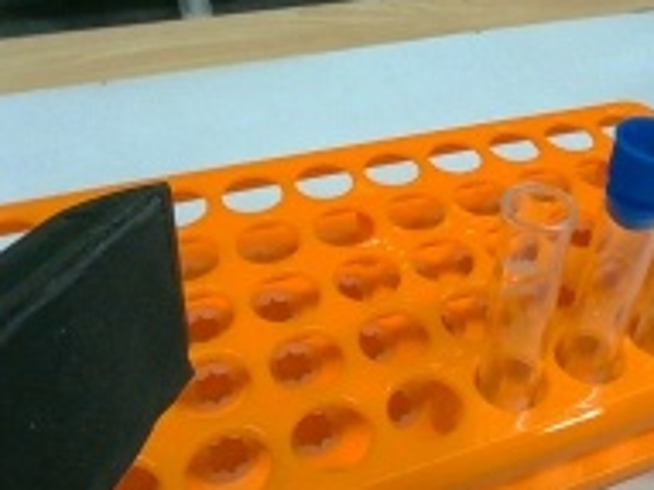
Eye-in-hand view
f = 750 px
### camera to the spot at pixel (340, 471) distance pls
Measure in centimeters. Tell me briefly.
Around 17 cm.

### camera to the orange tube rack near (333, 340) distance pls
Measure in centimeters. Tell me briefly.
Around 19 cm.

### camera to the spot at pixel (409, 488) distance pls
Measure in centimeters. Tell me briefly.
Around 17 cm.

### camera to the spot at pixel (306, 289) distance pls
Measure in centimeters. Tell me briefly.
Around 21 cm.

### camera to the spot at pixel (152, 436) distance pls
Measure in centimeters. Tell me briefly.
Around 18 cm.

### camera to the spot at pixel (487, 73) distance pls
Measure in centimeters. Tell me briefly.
Around 38 cm.

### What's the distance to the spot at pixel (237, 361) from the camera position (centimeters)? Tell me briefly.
Somewhere near 19 cm.

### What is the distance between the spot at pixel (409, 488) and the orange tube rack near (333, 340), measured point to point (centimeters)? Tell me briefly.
Best guess: 4 cm.

